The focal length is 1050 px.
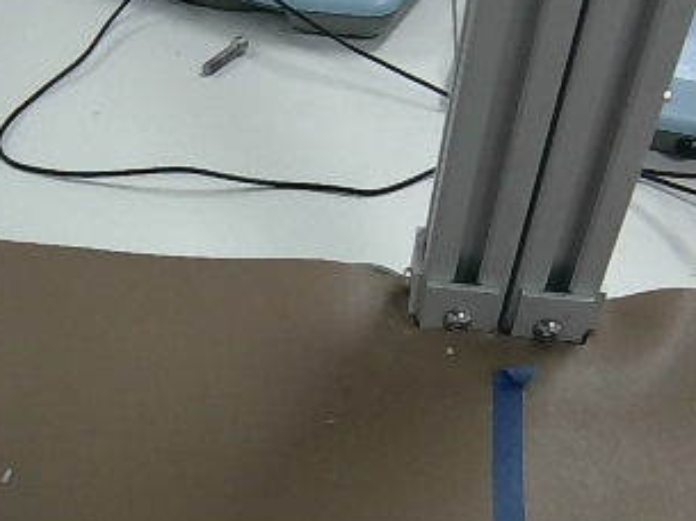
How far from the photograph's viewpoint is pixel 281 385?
36.8cm

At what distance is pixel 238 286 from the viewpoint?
0.40 metres

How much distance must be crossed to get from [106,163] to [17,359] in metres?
0.28

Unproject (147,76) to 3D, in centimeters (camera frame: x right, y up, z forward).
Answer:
(-13.3, 12.2, 69.9)

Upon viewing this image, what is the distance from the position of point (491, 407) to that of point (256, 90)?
38.5 cm

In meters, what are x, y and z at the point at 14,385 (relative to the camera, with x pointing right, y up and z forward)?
(-0.115, -0.043, 0.358)

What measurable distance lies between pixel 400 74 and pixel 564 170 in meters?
0.40

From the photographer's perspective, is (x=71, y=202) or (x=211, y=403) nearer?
(x=211, y=403)

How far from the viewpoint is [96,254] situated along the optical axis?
0.41 meters

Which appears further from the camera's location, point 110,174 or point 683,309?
point 110,174

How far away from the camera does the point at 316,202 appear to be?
61.7 centimetres

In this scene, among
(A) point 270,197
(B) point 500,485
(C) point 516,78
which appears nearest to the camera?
(C) point 516,78

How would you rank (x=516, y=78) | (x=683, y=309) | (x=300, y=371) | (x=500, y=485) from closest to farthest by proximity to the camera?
(x=516, y=78) < (x=500, y=485) < (x=300, y=371) < (x=683, y=309)

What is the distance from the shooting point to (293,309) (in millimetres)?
395

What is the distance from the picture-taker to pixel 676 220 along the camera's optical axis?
629 mm

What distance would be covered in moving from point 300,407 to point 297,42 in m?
0.43

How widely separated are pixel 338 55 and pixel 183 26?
0.11 meters

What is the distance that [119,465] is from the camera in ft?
1.11

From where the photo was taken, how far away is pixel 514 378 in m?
0.37

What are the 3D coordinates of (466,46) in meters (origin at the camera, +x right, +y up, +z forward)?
(0.035, 0.063, 0.318)

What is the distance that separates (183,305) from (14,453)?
8.7cm

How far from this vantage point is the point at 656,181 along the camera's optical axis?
2.151 ft

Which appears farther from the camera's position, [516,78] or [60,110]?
[60,110]
